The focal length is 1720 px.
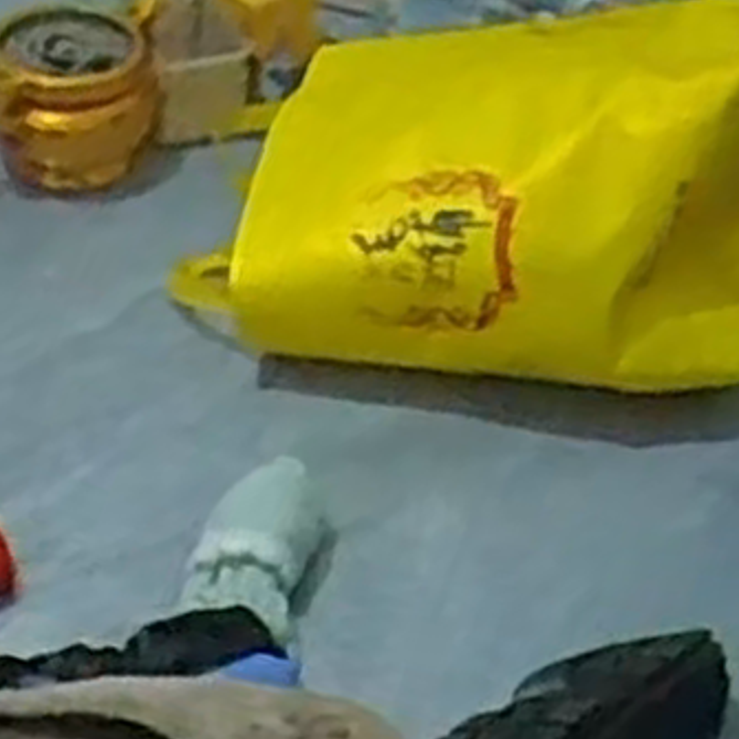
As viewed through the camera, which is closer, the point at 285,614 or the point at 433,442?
the point at 285,614

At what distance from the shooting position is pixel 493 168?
1.162 m

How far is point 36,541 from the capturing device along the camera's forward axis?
1.097m

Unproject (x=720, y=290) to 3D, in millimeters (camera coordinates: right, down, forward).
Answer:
(243, -55, 1195)

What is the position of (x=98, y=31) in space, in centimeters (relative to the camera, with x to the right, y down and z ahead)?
(-21.9, -27.3, 138.9)

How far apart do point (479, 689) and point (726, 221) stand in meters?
0.367

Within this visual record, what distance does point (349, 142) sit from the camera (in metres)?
1.175

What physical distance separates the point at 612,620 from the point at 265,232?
344 mm

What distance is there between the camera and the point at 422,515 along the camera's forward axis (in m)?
1.148

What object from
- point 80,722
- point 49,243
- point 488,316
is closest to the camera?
point 80,722

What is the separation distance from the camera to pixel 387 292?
1158 millimetres

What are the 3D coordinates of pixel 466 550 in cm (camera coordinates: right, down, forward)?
(6.4, 12.0, 113.6)

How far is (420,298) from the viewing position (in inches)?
45.51

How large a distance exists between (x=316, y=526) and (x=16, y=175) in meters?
0.444

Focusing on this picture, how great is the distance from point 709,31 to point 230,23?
531 millimetres

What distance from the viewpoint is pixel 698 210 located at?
115.0 centimetres

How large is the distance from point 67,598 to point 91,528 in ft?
0.219

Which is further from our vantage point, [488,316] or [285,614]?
[488,316]

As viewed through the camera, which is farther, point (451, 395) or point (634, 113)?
point (451, 395)

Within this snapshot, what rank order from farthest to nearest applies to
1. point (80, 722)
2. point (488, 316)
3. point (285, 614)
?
point (488, 316)
point (285, 614)
point (80, 722)

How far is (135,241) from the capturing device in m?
1.362

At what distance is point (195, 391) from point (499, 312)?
233 millimetres

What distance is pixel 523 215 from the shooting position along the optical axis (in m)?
1.111
